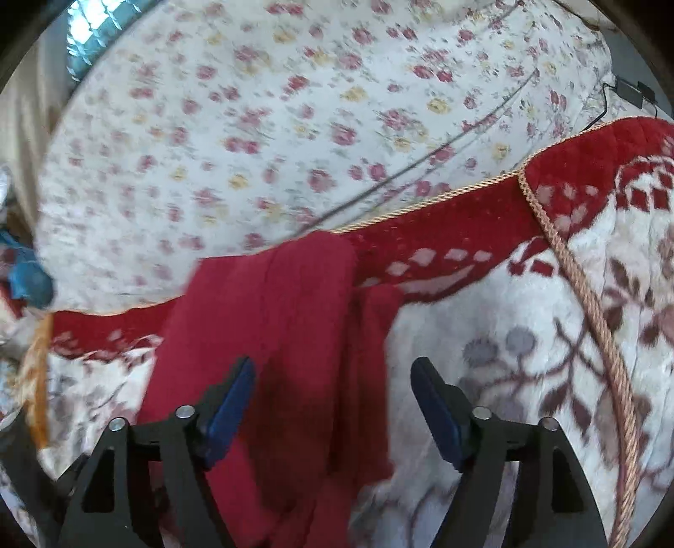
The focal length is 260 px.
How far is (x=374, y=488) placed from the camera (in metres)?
0.120

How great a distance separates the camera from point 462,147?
24.3 cm

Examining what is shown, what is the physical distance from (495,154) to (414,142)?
107 millimetres

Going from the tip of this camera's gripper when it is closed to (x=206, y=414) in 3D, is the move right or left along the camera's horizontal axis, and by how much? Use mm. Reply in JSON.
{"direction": "left", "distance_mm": 43}

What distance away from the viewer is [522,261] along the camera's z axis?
19.1cm

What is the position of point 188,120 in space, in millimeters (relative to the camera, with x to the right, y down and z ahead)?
(-207, -243, 270)

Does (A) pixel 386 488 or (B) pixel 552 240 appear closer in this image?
(A) pixel 386 488

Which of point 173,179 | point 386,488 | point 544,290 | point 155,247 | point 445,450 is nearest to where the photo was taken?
point 445,450

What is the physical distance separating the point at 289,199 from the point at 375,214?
105mm

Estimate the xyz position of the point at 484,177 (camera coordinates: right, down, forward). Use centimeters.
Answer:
(18.6, -13.8, 25.6)

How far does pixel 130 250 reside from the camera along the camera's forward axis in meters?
0.359

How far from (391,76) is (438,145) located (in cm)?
10.8

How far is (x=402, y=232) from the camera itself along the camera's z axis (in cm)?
27.5

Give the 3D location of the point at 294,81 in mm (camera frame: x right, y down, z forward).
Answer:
(-50, -268, 251)

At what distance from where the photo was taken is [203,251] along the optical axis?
1.127ft

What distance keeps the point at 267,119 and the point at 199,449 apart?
0.339m

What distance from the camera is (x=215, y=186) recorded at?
30.0cm

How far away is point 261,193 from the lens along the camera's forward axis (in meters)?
0.297

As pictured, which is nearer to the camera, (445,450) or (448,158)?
(445,450)

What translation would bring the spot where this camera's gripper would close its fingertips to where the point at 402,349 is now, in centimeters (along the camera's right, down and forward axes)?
(4.9, 0.6, 5.2)

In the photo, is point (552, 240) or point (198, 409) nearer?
point (198, 409)

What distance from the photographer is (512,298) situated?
171 mm

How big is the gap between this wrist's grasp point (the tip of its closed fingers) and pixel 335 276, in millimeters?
58

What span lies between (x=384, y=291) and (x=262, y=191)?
0.204 metres

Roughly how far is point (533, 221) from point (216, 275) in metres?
0.331

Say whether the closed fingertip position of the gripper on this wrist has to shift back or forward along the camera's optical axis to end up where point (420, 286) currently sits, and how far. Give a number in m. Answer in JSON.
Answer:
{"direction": "forward", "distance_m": 0.086}

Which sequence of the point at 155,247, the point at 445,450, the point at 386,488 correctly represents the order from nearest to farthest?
the point at 445,450 < the point at 386,488 < the point at 155,247
